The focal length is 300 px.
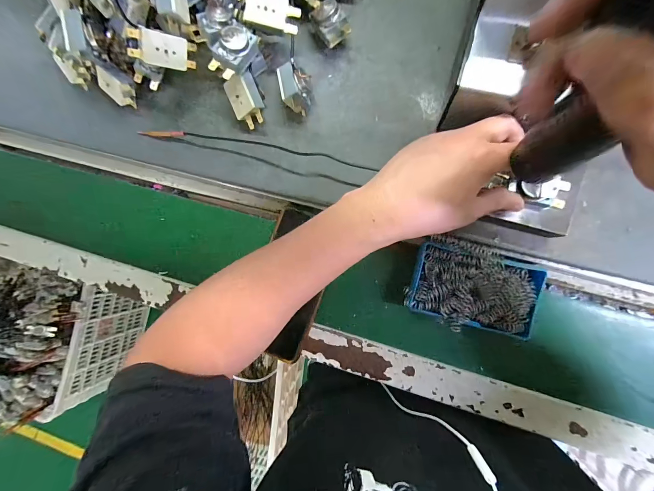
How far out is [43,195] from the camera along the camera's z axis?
41.2cm

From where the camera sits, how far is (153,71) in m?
0.333

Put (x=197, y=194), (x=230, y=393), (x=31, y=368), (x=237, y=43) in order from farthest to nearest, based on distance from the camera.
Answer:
(x=31, y=368)
(x=197, y=194)
(x=237, y=43)
(x=230, y=393)

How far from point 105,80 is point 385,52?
302mm

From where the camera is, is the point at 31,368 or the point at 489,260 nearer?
the point at 489,260

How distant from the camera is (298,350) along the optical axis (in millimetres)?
337

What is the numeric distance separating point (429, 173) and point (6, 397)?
3.640 feet

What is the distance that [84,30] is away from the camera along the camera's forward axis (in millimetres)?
283

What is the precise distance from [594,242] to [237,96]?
1.197ft

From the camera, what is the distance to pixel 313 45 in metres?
0.326

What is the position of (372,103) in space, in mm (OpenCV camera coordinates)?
(47, -146, 311)

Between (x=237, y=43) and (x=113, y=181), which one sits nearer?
(x=237, y=43)

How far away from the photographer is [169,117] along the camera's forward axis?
347mm

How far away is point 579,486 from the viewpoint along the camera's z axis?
9.40 inches

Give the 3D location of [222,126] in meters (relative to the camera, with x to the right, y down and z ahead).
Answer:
(-0.115, -0.131, 0.334)

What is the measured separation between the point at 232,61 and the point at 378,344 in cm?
31.7

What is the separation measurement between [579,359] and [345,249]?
0.322 metres

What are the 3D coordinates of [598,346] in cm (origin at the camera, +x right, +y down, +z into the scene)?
(29.6, 11.0, 32.9)

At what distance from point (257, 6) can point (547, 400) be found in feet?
1.568

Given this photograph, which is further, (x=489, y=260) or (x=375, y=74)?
(x=375, y=74)

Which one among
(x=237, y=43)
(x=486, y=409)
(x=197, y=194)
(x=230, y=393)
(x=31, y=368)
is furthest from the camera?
(x=31, y=368)

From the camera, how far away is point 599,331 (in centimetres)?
32.6

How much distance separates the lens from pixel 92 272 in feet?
1.277
